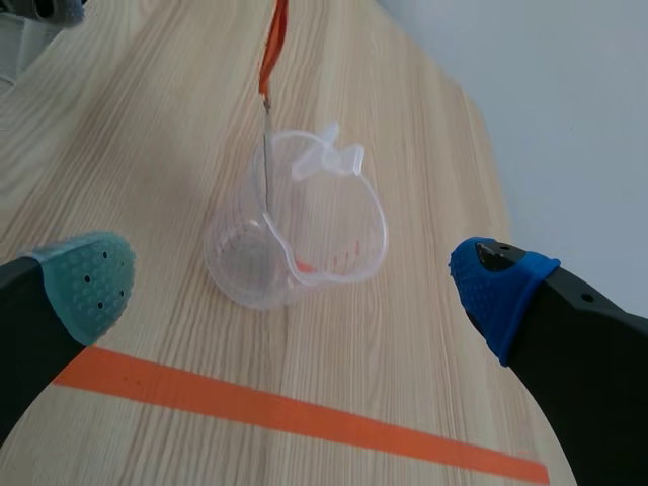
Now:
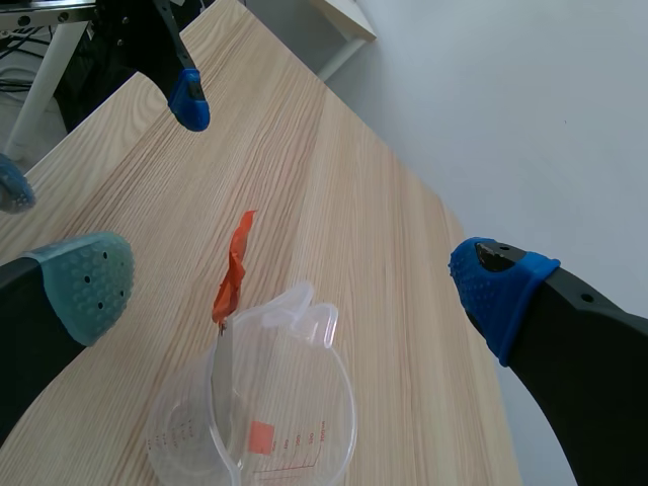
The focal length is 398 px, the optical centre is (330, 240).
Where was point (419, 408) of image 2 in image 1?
[443, 265]
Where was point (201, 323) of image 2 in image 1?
[239, 172]
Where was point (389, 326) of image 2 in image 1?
[412, 194]
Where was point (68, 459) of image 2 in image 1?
[144, 269]
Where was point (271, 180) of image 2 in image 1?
[288, 54]
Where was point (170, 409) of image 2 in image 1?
[221, 241]
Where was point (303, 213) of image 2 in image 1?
[321, 86]
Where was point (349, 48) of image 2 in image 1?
out of view
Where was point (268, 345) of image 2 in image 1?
[300, 199]
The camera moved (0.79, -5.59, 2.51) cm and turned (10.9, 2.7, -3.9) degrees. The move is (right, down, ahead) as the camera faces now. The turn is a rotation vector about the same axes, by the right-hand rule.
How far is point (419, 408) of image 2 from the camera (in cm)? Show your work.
In image 1: (443, 265)
Lens distortion: small
Corrected for the turn = (443, 265) rotated by (-10.9, -2.7, 3.9) degrees = (422, 349)
Shift in y = 349 - 408 = -59 px
Pixels from centre = 349 - 240 = 109 px
Depth = (focal length * move down - pixels from centre * move ahead) / shift = (398 * (-5.59) - 109 * 2.51) / (-59) = (-2224.82 - 273.59) / (-59) = -2498.41 / (-59) = 42.3 cm
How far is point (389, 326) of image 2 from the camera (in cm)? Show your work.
In image 1: (412, 194)
Lens distortion: small
Corrected for the turn = (412, 194) rotated by (-10.9, -2.7, 3.9) degrees = (393, 275)
Shift in y = 275 - 326 = -51 px
Pixels from centre = 275 - 240 = 35 px
Depth = (focal length * move down - pixels from centre * move ahead) / shift = (398 * (-5.59) - 35 * 2.51) / (-51) = (-2224.82 - 87.85) / (-51) = -2312.67 / (-51) = 45.3 cm
